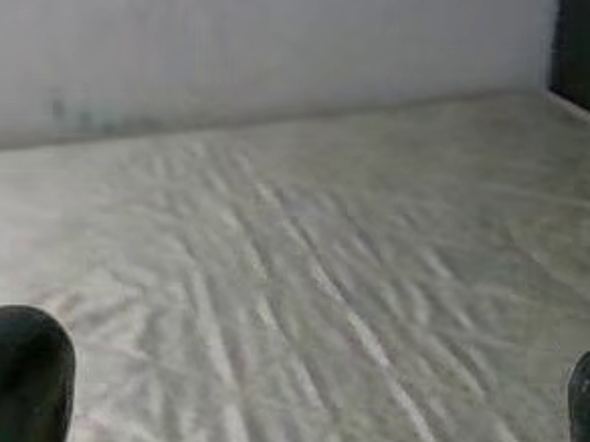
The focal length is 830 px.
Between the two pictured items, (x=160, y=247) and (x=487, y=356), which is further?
(x=160, y=247)

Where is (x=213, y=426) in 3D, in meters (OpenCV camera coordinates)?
(-0.071, 0.176, 0.688)

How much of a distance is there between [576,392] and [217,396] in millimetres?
646

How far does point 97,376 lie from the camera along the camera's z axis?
75.9cm

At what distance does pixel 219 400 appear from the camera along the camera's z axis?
723 mm

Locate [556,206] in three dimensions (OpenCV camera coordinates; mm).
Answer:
(338, -17, 1084)

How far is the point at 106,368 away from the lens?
769 millimetres

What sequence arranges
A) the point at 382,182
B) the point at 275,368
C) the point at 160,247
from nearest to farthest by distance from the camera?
1. the point at 275,368
2. the point at 160,247
3. the point at 382,182

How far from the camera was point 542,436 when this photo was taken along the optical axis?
2.217 feet

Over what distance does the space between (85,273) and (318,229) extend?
0.291 m

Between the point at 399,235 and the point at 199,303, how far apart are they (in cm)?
27.8

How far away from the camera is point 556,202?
1.090 meters

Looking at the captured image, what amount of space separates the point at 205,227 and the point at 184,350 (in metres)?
0.279

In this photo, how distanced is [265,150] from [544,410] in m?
0.698

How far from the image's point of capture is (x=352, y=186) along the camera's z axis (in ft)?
3.784

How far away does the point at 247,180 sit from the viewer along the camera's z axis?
1.185 m

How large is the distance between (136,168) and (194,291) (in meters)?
0.392

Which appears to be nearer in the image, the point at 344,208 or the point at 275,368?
the point at 275,368

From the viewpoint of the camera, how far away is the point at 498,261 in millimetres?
952

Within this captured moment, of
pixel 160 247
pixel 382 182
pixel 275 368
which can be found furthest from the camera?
pixel 382 182

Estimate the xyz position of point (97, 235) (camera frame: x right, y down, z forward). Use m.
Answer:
(-0.249, 0.018, 1.030)

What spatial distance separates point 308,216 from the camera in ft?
3.503

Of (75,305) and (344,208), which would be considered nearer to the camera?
(75,305)
